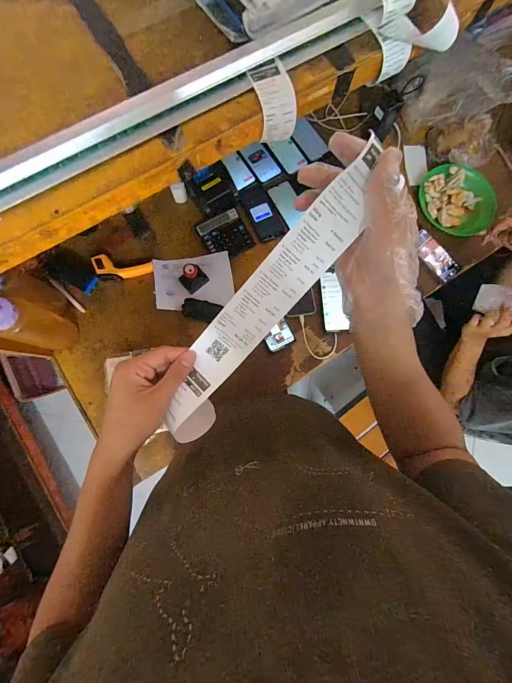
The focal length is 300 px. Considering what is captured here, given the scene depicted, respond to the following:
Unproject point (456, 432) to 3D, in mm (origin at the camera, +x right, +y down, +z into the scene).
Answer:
(246, 111, 362)

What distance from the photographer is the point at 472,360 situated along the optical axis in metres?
0.74

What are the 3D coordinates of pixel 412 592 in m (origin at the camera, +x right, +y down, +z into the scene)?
(0.173, 0.277, 0.326)

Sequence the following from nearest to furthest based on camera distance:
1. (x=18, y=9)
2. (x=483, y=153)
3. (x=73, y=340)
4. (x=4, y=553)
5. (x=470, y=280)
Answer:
1. (x=18, y=9)
2. (x=73, y=340)
3. (x=483, y=153)
4. (x=470, y=280)
5. (x=4, y=553)

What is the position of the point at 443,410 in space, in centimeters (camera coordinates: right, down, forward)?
(22.7, 8.3, 35.8)

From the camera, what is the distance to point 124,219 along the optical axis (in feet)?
2.68

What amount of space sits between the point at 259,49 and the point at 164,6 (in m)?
0.18

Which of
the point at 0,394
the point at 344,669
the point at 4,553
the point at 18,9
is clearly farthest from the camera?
the point at 0,394

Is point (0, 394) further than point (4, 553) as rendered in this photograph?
Yes

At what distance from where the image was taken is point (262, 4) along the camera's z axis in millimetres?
415

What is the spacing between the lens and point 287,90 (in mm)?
445

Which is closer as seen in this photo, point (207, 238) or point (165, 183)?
point (165, 183)

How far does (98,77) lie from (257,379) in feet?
2.12

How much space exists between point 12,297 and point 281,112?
28.35 inches

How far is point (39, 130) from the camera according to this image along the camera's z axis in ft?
1.39

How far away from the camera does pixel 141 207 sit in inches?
32.37

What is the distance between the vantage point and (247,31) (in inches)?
16.55

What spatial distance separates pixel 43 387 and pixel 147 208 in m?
1.32

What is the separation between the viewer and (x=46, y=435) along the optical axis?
4.758 ft

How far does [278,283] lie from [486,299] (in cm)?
57.5

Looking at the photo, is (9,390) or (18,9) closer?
(18,9)

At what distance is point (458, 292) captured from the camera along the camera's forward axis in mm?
1043

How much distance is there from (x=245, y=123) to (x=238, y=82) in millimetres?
59
